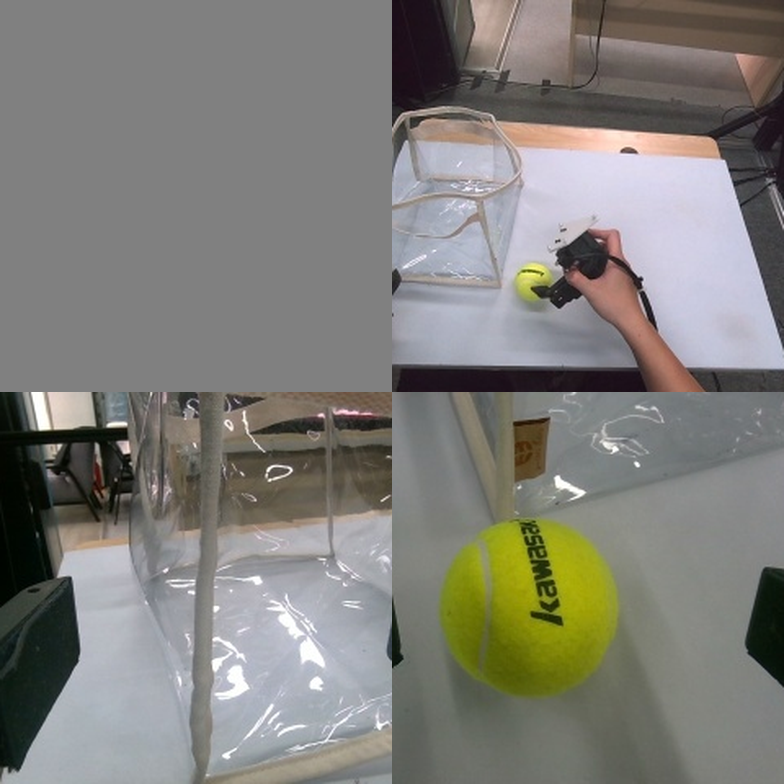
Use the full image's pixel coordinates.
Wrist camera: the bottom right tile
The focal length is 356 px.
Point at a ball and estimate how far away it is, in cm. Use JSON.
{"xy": [528, 606], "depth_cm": 10.5}
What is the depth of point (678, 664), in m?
0.16
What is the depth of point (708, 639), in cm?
16.2
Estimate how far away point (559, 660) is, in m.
0.11
